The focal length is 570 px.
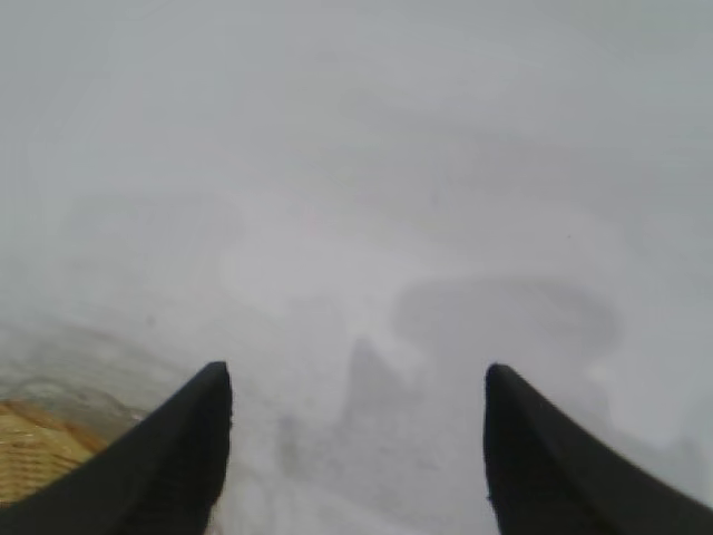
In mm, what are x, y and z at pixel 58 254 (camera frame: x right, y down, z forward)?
(-145, 0, 276)

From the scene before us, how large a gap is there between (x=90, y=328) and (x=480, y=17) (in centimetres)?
22.1

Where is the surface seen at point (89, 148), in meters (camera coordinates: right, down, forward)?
(-0.133, -0.053, 0.284)

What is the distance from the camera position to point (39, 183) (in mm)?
288

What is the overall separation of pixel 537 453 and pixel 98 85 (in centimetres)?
28.1

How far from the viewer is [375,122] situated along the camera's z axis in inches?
9.73

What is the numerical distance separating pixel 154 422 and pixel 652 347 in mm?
175

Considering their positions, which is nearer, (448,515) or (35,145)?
(448,515)

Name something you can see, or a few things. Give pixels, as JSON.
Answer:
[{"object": "basket", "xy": [35, 457]}]

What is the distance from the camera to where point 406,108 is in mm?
245

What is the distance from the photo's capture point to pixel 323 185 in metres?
0.248

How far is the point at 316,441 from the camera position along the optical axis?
22.7 centimetres

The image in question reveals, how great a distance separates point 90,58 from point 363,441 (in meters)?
0.234

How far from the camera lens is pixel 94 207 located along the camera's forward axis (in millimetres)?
277

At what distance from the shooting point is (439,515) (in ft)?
0.689

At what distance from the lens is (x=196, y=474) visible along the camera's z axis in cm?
9.8
